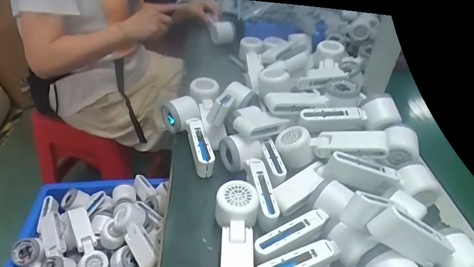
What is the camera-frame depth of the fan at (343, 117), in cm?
55.0
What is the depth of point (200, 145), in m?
0.527
